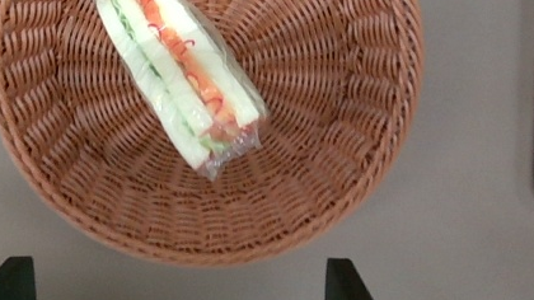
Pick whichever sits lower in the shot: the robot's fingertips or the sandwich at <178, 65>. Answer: the robot's fingertips
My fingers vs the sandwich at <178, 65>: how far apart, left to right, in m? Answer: left by 0.011
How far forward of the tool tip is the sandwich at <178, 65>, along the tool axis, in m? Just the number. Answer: 0.129
